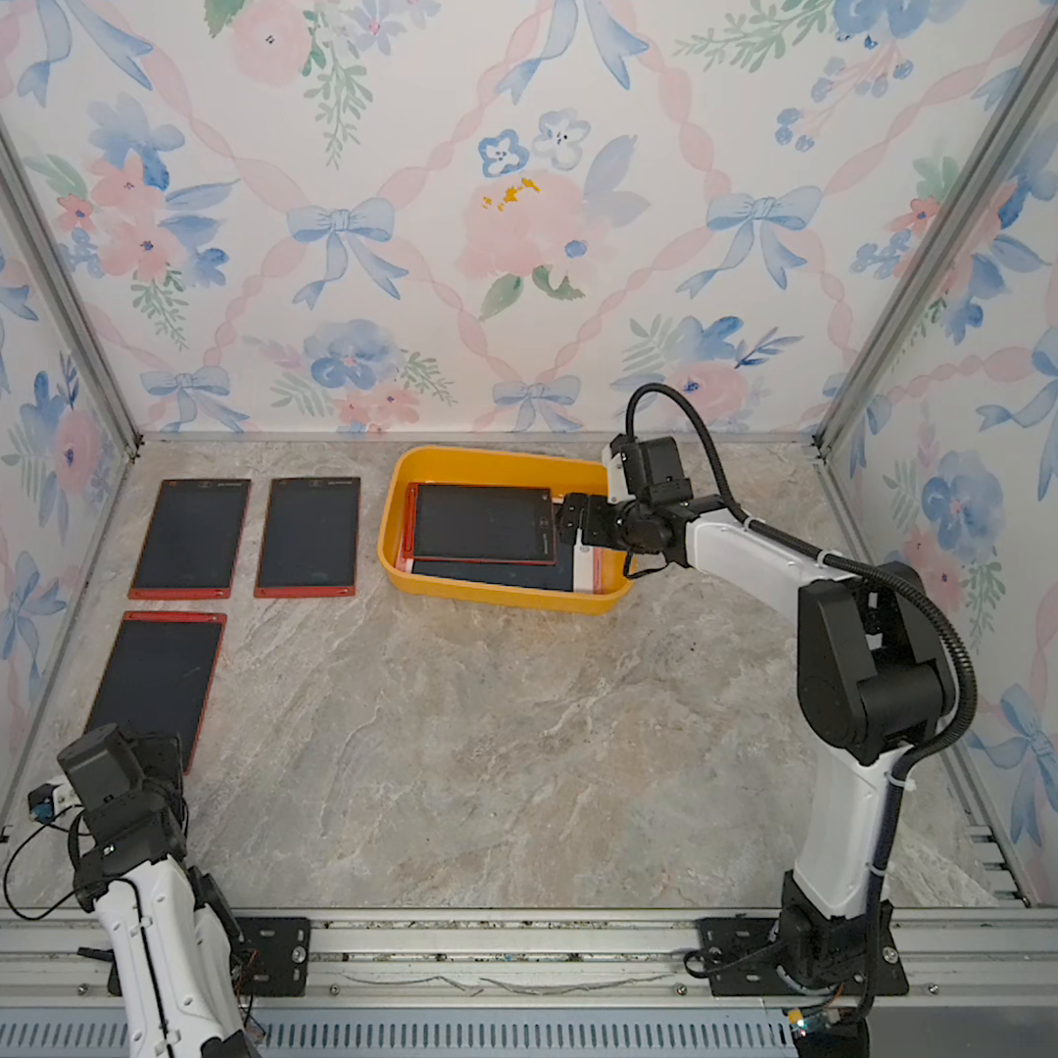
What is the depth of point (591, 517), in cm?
91.5
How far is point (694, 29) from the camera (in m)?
0.811
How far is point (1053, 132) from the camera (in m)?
0.819
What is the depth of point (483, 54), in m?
0.829
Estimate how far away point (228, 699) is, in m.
0.937
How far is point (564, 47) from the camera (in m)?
0.821
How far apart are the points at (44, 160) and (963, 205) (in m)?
1.147
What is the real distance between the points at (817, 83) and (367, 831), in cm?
100.5
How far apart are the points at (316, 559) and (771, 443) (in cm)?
77.9
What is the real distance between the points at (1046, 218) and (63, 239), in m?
1.207
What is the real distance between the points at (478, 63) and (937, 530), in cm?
85.4
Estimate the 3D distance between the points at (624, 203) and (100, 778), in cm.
88.9
